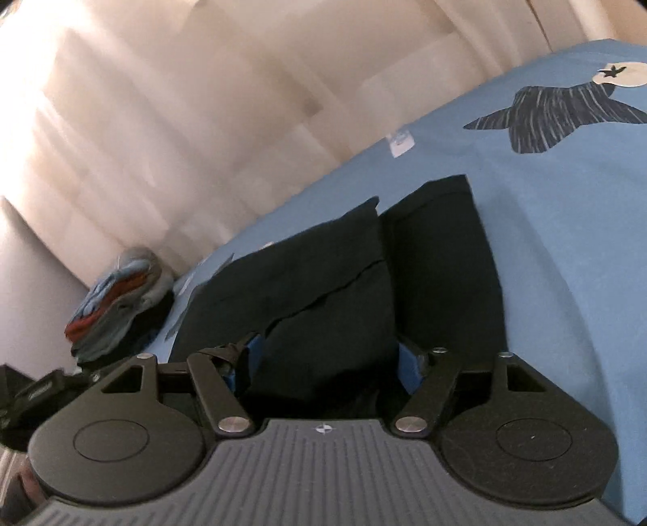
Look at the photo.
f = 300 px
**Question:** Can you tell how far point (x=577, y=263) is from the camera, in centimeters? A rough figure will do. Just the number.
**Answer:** 13

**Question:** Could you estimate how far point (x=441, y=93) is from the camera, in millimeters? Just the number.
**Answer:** 492

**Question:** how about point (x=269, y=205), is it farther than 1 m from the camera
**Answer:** no

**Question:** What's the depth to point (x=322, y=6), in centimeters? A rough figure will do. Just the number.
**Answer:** 40

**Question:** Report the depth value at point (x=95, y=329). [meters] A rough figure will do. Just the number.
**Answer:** 0.52

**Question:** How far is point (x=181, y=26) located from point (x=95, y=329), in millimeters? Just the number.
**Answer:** 656

